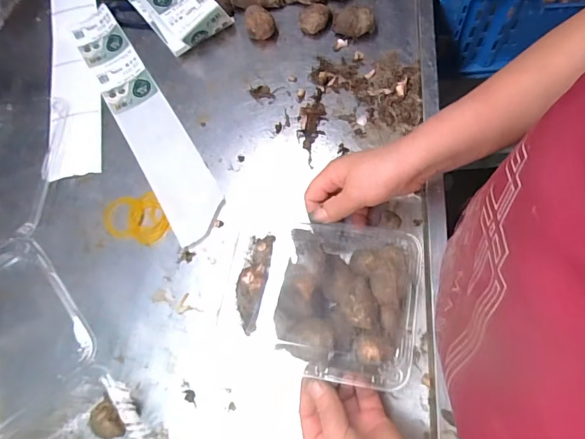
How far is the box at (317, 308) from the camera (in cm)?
40.0
